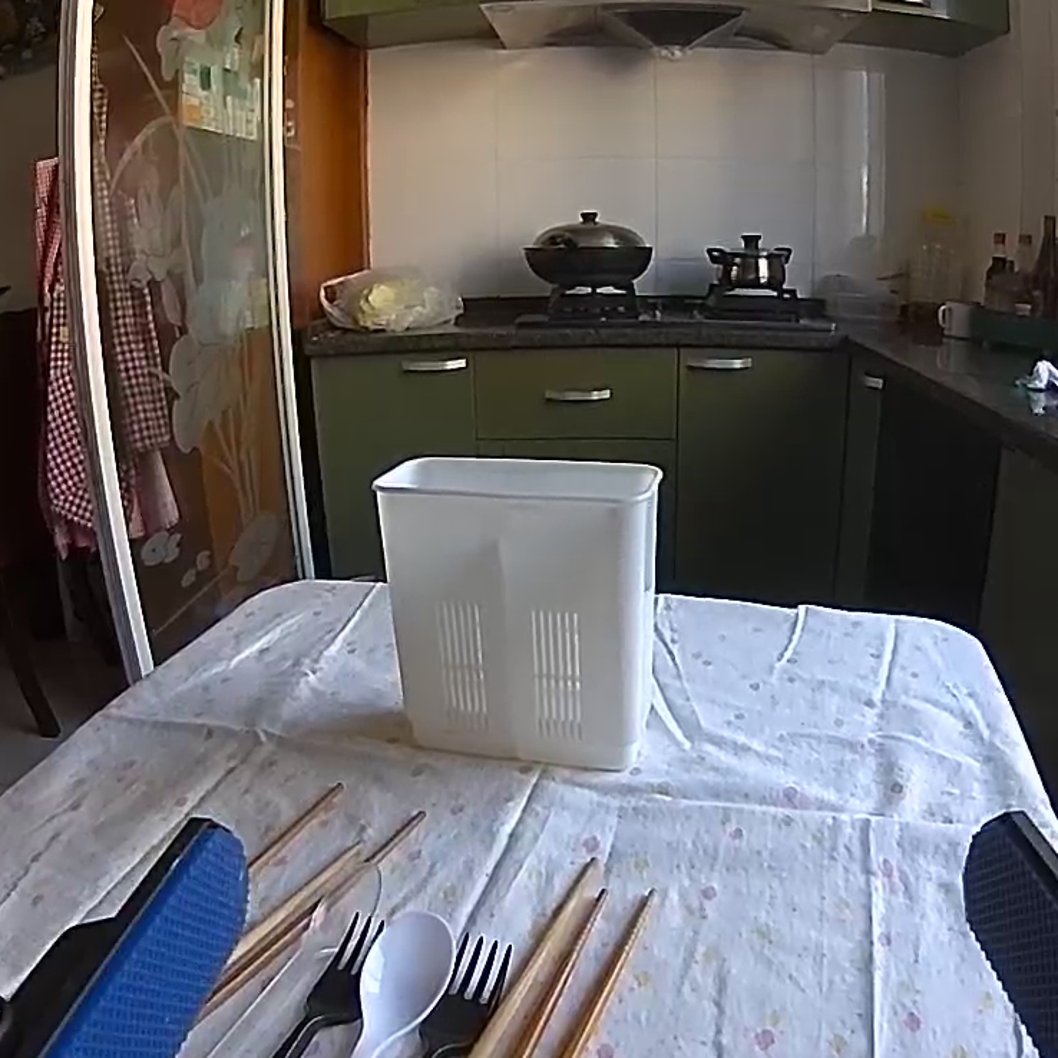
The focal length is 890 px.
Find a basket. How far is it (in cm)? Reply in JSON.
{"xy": [518, 564], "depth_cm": 44.0}
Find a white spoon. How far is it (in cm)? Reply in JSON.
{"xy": [406, 971], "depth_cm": 33.6}
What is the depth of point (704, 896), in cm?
38.5
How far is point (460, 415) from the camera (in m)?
2.03
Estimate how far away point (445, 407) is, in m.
2.02
